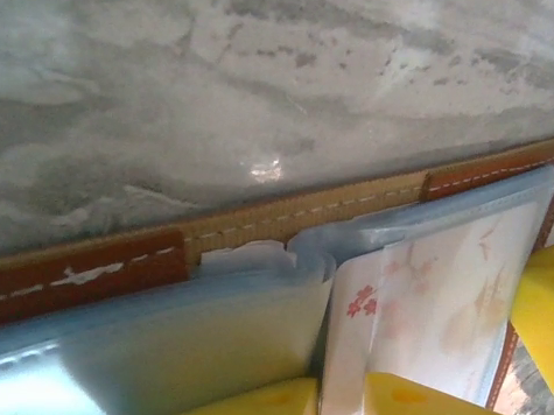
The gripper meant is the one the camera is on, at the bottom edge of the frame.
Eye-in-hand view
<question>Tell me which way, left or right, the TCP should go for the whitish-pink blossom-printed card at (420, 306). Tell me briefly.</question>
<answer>right</answer>
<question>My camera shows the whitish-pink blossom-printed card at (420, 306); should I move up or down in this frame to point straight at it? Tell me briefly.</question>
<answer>Nudge it up.</answer>
